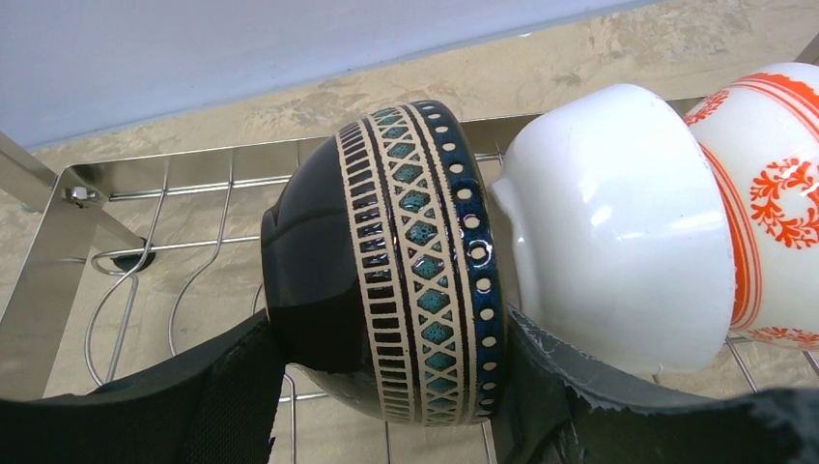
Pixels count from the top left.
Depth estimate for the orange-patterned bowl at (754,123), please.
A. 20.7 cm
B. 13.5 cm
B

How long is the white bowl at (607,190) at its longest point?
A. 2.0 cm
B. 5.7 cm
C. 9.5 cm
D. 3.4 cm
C

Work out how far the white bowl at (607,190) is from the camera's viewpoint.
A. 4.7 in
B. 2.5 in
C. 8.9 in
A

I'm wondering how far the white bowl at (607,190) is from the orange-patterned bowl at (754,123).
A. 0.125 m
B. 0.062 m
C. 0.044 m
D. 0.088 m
B

